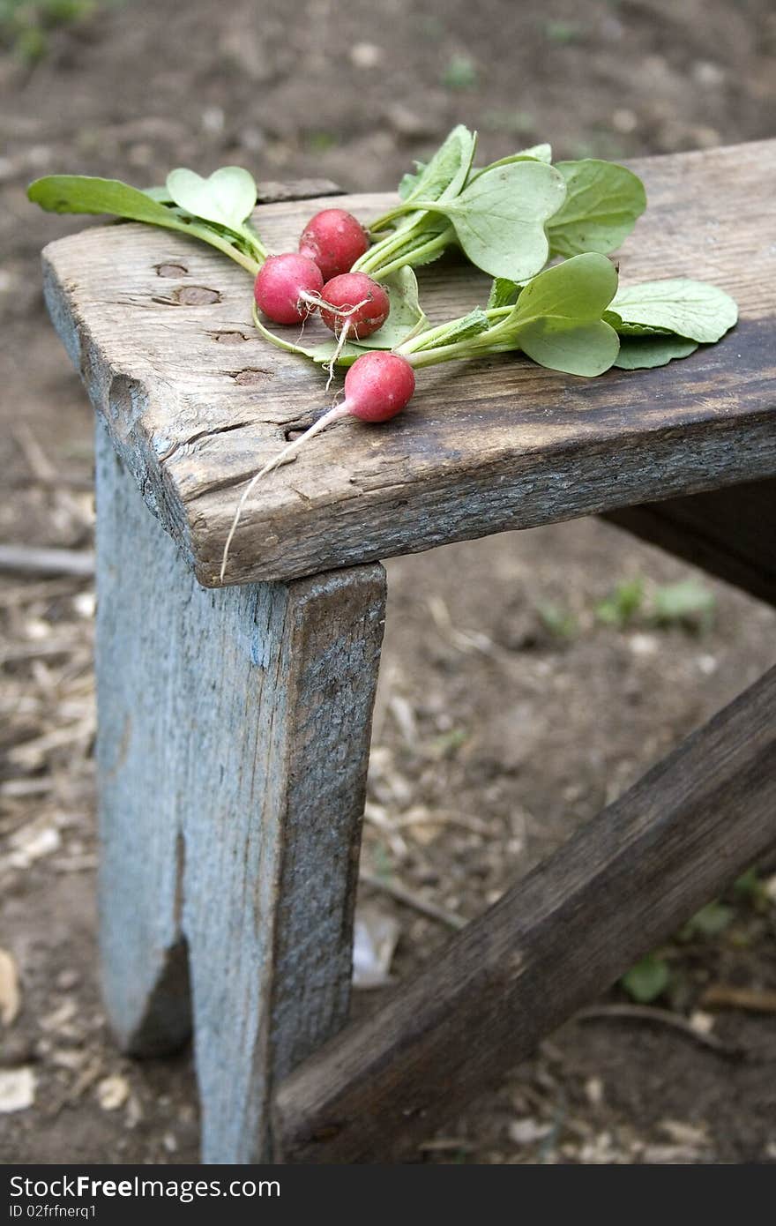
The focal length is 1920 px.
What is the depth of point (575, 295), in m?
0.77
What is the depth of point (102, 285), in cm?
84.5
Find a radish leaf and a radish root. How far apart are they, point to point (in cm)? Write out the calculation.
Radish leaf: pixel (100, 200), depth ≈ 87.3 cm
Radish root: pixel (276, 464), depth ≈ 73.6 cm
Gap in the image plane ≈ 15.7 cm
Depth gap = 87.3 − 73.6 = 13.7 cm
Distance = √(gap in the image plane² + depth gap²) = √(15.7² + 13.7²) = 20.8 cm
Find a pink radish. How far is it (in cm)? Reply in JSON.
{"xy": [361, 401], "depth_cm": 74.8}
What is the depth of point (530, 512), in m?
0.78
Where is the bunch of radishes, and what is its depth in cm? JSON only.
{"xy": [421, 232], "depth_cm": 84.6}
